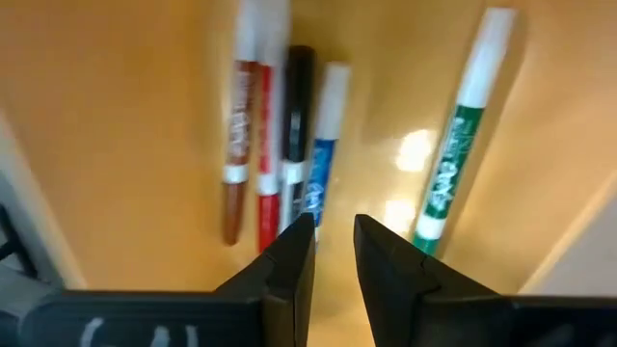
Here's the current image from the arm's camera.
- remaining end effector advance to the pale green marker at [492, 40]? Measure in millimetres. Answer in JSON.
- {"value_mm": 11}
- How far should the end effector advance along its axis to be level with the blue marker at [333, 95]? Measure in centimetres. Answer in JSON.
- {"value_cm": 2.6}
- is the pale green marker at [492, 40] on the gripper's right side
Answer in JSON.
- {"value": true}
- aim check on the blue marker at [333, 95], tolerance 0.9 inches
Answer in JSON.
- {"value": false}
